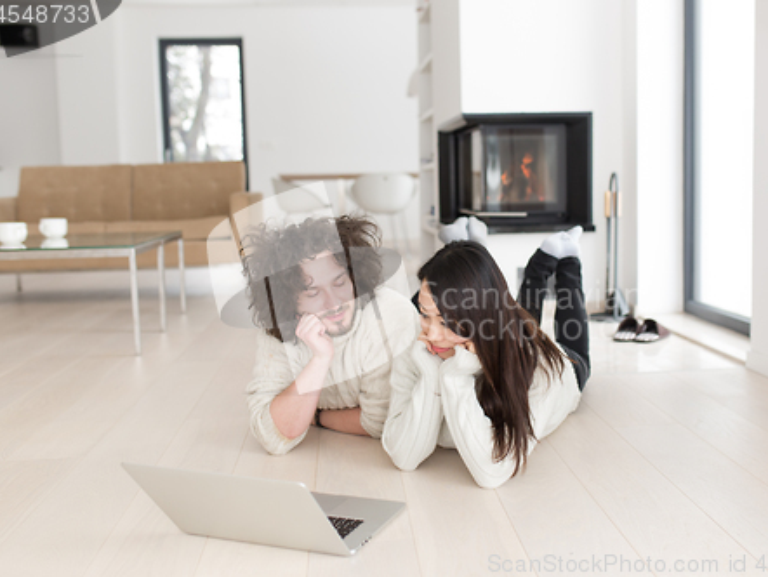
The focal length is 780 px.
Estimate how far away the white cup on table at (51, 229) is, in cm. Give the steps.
Endpoints: (38, 228), (68, 228)
Real span ≈ 13.0 cm
Span in pixels = 68 - 38 = 30 px
Depth = focal length · real span / span in pixels = 780 · 13.0 / 30 = 338.0 cm
